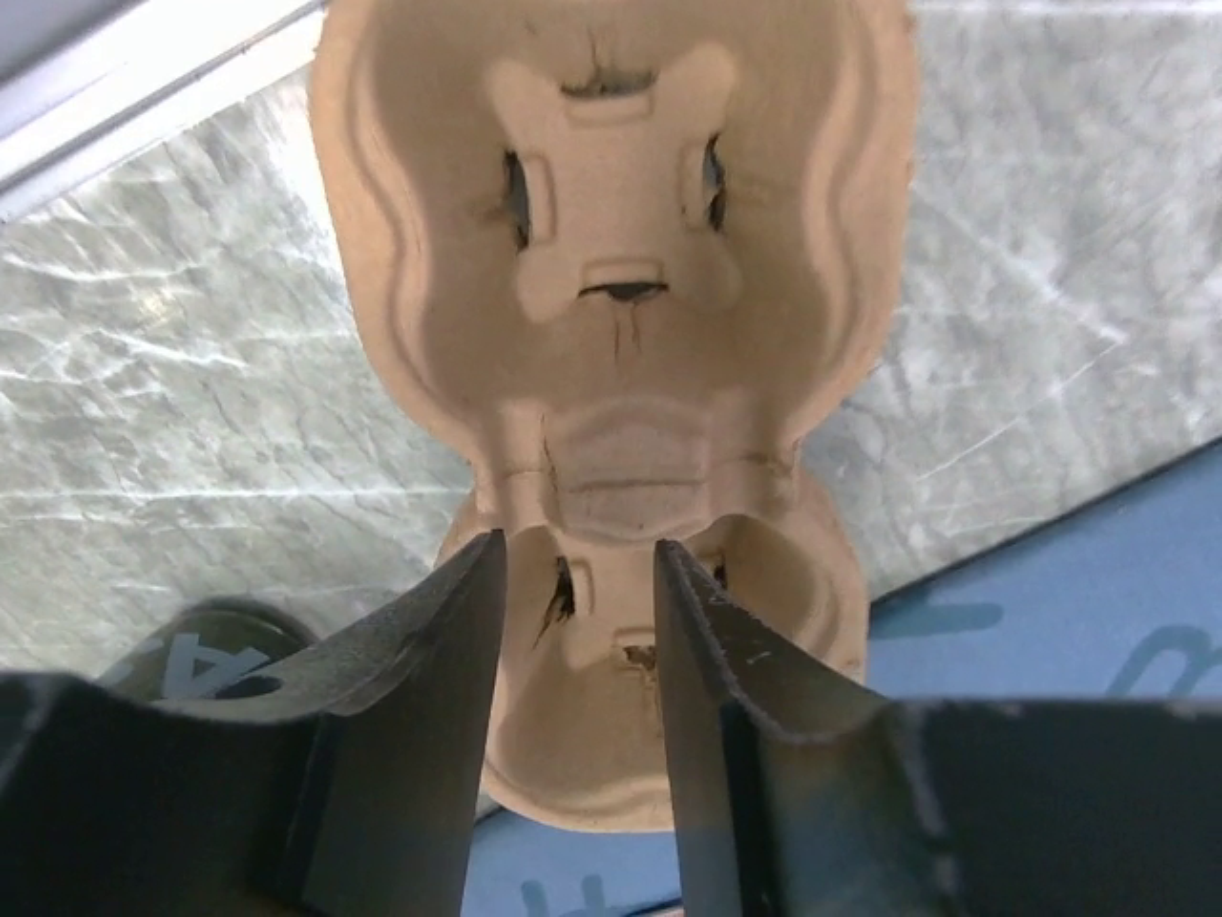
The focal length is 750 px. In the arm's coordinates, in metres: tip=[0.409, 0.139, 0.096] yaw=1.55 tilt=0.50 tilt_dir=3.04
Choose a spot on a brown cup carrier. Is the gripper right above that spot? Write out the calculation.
Brown cup carrier: at (617, 214)
Going straight down, the gripper lands at: (579, 529)
Offset right in the picture ≈ 0.009 m
Offset up in the picture ≈ 0.061 m
Picture right, in the arm's axes = (cos(yaw), sin(yaw)) = (cos(1.55), sin(1.55)) = (0.021, 1.000)
Picture up, in the arm's axes = (-sin(yaw), cos(yaw)) = (-1.000, 0.021)
Move = offset right × picture right + offset up × picture up = 0.009 × (0.021, 1.000) + 0.061 × (-1.000, 0.021) = (-0.061, 0.010) m
New position = tip + move = (0.409, 0.139) + (-0.061, 0.010) = (0.348, 0.149) m
Distance to move = √((-0.061)² + 0.010²) = 0.062 m
Lined up (within 0.02 m)? 0.062 ≥ 0.02, so no
